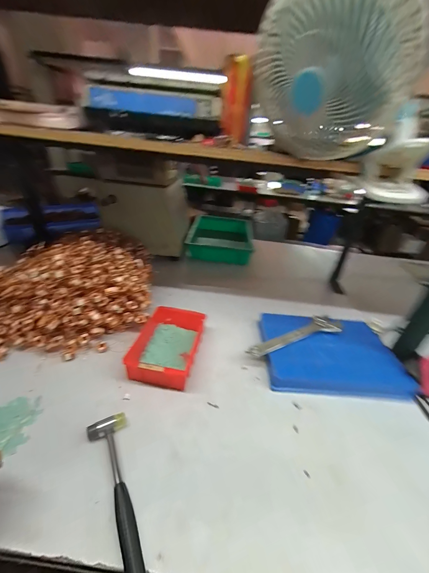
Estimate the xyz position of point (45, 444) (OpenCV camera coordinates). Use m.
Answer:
(-0.271, 0.253, 0.381)

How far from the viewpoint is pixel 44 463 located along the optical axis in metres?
0.357

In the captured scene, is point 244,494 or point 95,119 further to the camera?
point 95,119

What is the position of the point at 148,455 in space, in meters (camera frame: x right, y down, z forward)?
(-0.109, 0.276, 0.389)

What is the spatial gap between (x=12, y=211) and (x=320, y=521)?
1.559 meters

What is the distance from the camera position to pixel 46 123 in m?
0.462

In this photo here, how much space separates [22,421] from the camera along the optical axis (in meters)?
0.408

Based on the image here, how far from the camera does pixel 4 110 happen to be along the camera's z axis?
17.00 inches

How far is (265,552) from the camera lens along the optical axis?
12.05 inches

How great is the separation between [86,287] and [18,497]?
14.46 inches

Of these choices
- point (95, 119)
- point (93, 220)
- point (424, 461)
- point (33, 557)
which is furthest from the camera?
point (93, 220)

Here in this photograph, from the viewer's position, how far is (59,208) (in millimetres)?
1210

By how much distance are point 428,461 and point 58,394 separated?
2.205 feet

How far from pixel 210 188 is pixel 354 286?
2.116 metres

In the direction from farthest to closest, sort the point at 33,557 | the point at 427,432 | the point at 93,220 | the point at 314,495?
the point at 93,220
the point at 427,432
the point at 314,495
the point at 33,557

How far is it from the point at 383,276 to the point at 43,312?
1133 mm

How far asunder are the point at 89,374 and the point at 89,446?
15.1 cm

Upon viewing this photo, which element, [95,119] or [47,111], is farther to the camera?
[95,119]

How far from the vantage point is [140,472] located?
14.47 inches

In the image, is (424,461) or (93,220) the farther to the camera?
(93,220)

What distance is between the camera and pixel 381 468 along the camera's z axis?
398 millimetres

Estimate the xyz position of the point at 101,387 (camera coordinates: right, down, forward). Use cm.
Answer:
(-22.8, 20.4, 47.9)

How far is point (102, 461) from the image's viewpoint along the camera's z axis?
0.372 meters
